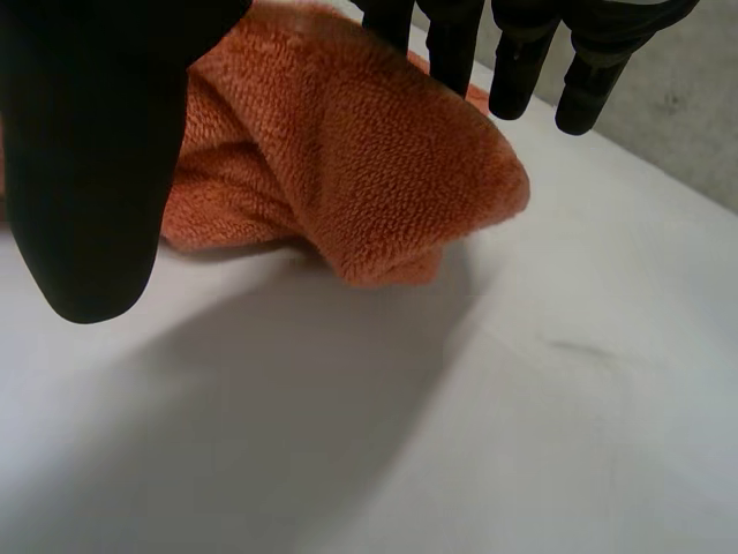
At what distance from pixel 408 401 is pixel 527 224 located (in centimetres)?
19.2

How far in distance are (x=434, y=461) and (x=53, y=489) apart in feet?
0.35

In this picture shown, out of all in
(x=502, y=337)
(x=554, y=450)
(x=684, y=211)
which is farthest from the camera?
(x=684, y=211)

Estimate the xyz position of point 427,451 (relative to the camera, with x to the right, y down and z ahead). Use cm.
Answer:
(2.1, 5.9, 15.0)

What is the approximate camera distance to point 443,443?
0.15 meters

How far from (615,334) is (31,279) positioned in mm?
266

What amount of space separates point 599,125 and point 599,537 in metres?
0.61

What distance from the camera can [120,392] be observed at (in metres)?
0.13

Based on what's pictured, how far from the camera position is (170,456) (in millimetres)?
122

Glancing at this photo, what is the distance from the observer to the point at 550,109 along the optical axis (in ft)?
2.05

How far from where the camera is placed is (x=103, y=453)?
117 millimetres

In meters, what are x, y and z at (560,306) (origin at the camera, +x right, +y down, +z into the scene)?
(0.107, 0.018, 0.247)

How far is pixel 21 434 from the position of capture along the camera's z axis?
0.11 m

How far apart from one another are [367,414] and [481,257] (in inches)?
5.15

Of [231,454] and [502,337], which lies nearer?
[231,454]

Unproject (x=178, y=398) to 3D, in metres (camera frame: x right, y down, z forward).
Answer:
(-0.055, 0.037, 0.133)

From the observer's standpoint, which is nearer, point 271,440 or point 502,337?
point 271,440

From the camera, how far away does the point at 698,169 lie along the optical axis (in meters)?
0.58

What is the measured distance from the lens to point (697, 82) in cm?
55.2

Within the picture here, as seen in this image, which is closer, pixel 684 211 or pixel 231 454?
pixel 231 454

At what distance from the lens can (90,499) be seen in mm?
109

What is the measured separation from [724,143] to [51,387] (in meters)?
0.72

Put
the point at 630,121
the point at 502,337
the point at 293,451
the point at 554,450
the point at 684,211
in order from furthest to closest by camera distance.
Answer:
the point at 630,121, the point at 684,211, the point at 502,337, the point at 554,450, the point at 293,451
